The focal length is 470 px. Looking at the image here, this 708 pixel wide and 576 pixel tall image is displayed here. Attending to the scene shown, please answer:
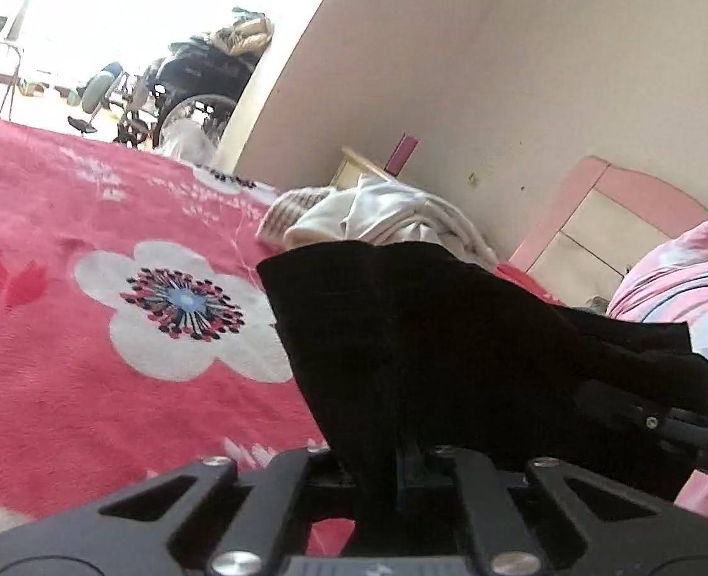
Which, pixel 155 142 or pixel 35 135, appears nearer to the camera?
pixel 35 135

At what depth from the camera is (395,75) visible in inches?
73.47

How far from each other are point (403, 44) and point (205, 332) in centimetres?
178.7

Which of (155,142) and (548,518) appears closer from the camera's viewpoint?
(548,518)

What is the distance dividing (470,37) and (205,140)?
1.28 m

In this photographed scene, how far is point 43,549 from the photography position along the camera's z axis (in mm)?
53

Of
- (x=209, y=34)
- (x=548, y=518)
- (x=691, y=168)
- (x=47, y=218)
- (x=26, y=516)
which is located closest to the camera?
(x=548, y=518)

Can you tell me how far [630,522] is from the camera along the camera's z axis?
6.0 cm

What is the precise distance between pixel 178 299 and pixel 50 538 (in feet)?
1.36

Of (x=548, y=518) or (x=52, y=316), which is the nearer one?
(x=548, y=518)

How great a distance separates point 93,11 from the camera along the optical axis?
7.759ft

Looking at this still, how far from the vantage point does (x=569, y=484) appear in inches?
3.16

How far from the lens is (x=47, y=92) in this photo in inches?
94.59

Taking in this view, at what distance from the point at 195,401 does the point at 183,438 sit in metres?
0.04

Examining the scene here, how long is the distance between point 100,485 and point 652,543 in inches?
10.73

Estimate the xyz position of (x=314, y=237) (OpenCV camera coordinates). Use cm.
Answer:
(-5.6, -7.2, 66.8)

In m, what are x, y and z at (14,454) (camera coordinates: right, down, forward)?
(-0.200, 0.093, 0.211)

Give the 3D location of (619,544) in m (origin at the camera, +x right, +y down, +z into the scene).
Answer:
(0.040, 0.038, 0.056)

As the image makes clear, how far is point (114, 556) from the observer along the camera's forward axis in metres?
0.06

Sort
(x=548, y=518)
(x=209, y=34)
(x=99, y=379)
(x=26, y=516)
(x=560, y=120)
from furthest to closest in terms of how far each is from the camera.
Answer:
(x=209, y=34), (x=560, y=120), (x=99, y=379), (x=26, y=516), (x=548, y=518)

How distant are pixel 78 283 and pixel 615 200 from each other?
4.888ft

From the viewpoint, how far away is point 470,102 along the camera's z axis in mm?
1911

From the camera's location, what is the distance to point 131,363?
335 millimetres
